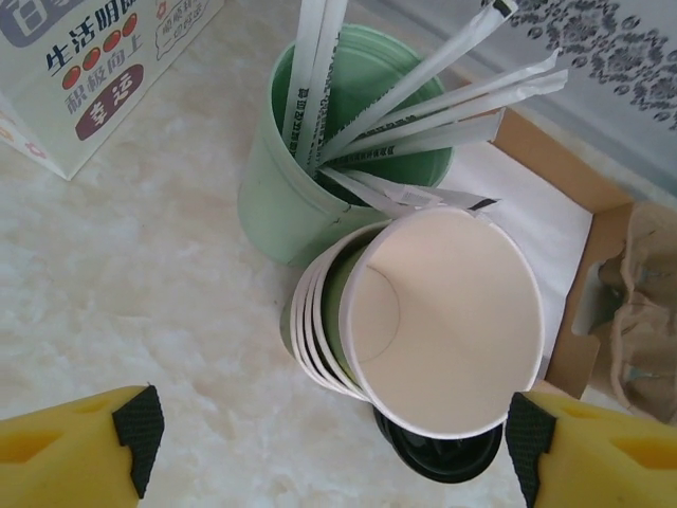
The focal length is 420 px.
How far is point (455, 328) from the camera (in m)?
0.21
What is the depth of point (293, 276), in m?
0.34
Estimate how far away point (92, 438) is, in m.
0.07
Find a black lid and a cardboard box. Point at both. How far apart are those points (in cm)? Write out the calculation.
Black lid: pixel (447, 460), depth ≈ 29.8 cm
Cardboard box: pixel (80, 60), depth ≈ 23.9 cm
Gap across the image ≈ 34.7 cm
Depth gap = 29.8 - 23.9 = 5.9 cm
Distance = √(gap across the image² + depth gap²) = √(34.7² + 5.9²) = 35.2 cm
